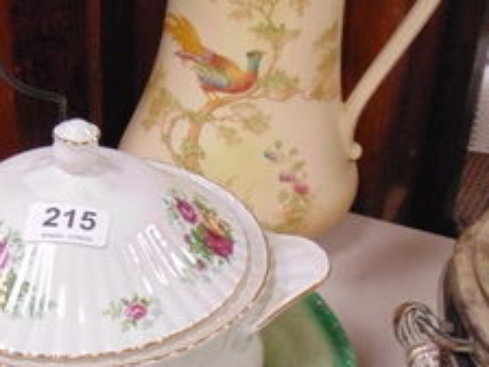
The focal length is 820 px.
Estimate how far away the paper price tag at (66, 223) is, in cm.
40.8
